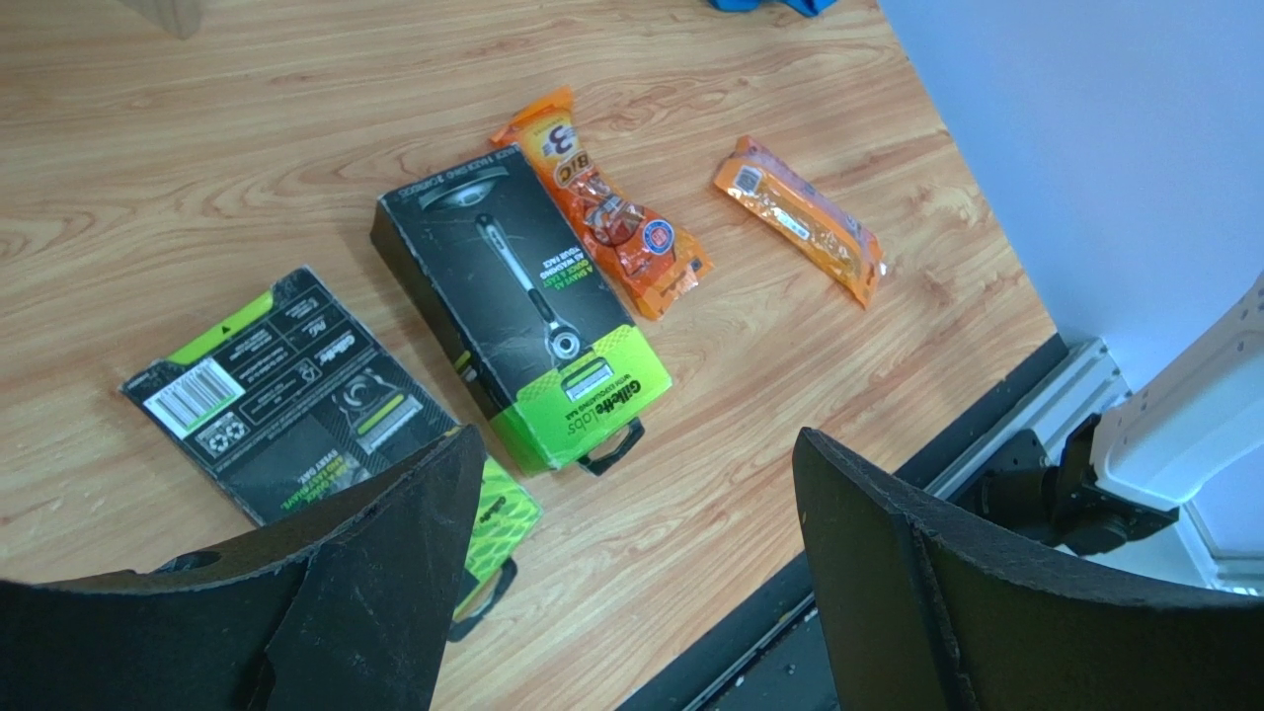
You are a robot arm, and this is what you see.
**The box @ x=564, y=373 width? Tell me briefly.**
Around 10.2 centimetres across.

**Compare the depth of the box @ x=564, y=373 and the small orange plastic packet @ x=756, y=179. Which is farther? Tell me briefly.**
The small orange plastic packet lies farther out.

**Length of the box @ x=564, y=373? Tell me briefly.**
20.2 centimetres end to end.

